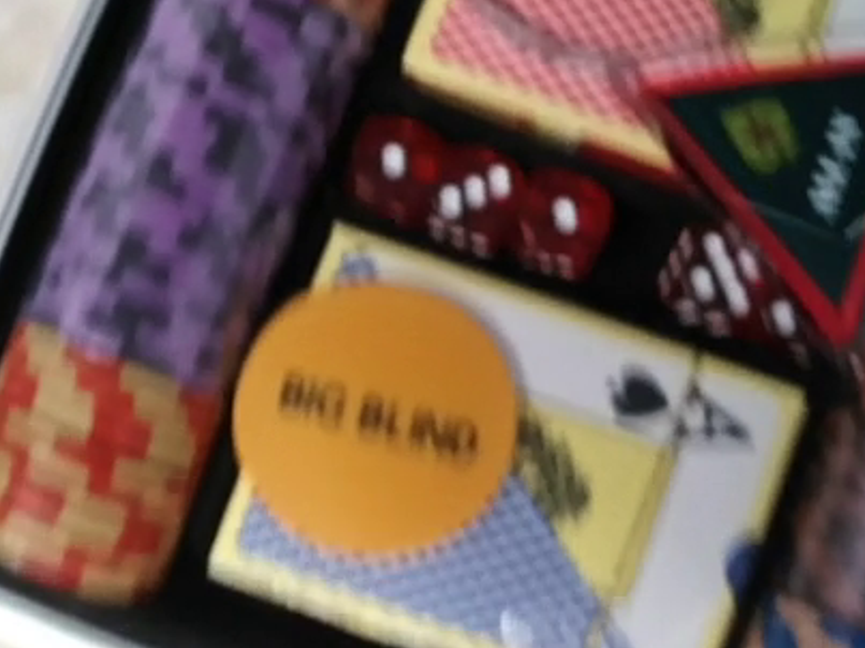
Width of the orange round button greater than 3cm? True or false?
True.

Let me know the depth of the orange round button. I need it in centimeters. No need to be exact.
The camera is separated from the orange round button by 19cm.

